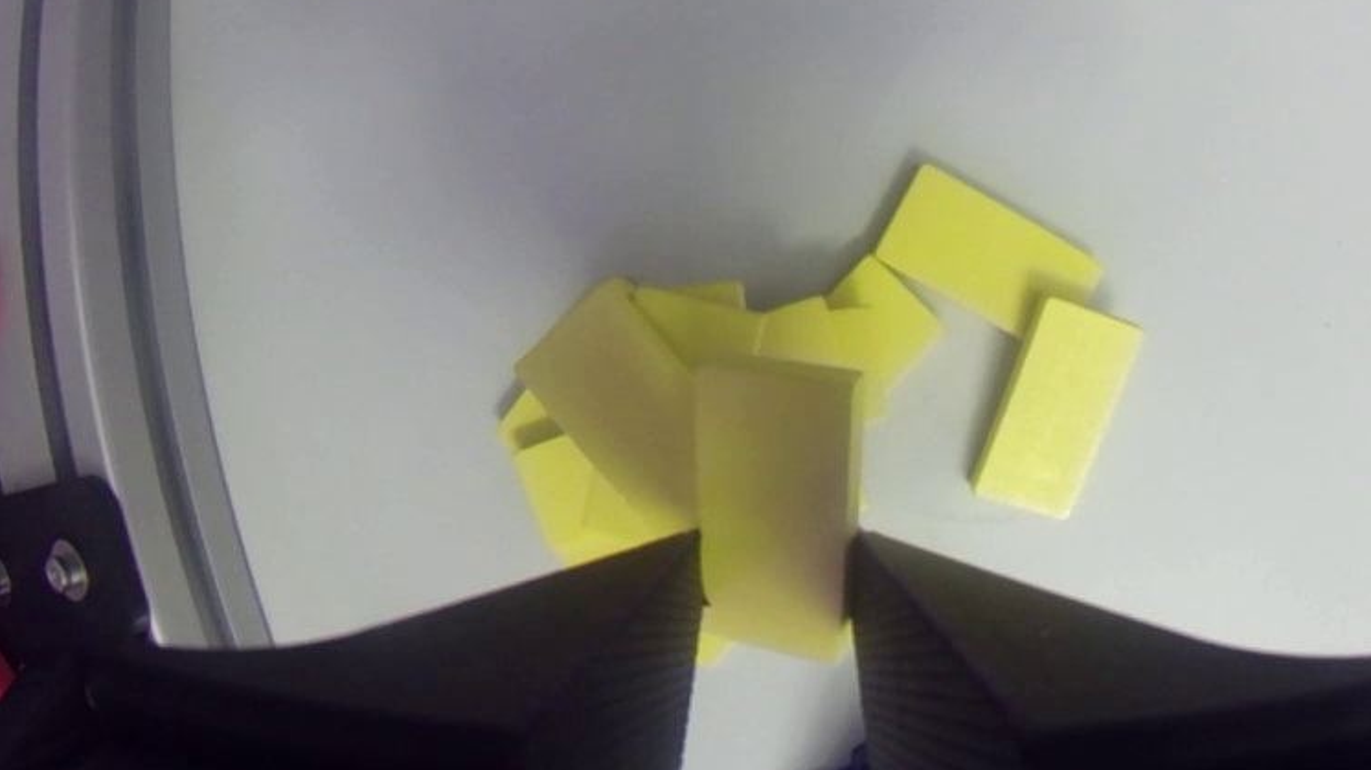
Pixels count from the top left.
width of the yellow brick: 2.4 centimeters.
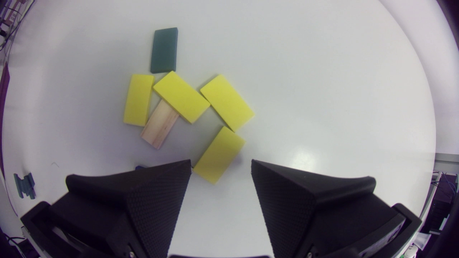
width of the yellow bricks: 2.1 centimeters.
